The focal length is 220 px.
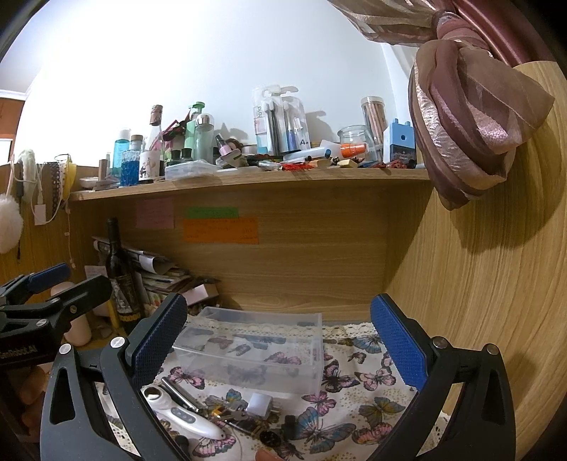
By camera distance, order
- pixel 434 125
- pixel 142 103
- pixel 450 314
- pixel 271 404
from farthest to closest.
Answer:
pixel 142 103 > pixel 271 404 > pixel 450 314 > pixel 434 125

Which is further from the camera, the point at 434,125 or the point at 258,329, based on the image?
the point at 258,329

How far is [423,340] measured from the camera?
0.06m

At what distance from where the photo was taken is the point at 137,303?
0.42 meters

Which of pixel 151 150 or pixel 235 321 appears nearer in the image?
pixel 151 150

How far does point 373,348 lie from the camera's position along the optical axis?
1.261 feet

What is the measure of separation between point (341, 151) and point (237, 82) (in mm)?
393

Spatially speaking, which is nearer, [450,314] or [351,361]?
[450,314]

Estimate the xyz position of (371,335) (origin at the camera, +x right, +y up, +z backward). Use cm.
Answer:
(20.8, -22.3, -41.7)

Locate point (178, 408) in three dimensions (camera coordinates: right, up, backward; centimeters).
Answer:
(-15.6, -27.1, -23.4)

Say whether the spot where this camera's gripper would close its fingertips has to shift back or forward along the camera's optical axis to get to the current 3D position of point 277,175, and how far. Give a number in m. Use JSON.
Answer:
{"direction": "forward", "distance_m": 0.157}

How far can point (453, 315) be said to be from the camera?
0.20 m

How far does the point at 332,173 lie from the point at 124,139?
516 millimetres

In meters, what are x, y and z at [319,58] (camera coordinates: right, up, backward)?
(0.113, 0.484, -0.446)

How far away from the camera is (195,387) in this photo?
0.29m

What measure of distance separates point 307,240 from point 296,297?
14.8 centimetres

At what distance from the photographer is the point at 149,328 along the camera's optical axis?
0.236 ft

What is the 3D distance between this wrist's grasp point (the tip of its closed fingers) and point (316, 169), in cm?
19.9

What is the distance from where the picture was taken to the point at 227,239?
0.54 m

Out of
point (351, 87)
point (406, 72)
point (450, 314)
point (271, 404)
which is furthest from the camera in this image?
point (351, 87)

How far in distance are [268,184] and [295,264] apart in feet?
0.86

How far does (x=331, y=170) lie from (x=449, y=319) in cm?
26.4

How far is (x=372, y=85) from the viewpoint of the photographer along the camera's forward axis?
0.44 m

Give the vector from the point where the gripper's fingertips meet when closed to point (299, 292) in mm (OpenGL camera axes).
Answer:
(54, -107, -408)

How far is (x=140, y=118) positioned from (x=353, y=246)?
74.7 cm

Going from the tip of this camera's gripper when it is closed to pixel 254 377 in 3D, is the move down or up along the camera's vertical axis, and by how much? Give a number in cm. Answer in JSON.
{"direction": "down", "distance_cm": 19.0}

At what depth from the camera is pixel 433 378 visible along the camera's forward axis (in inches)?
1.72
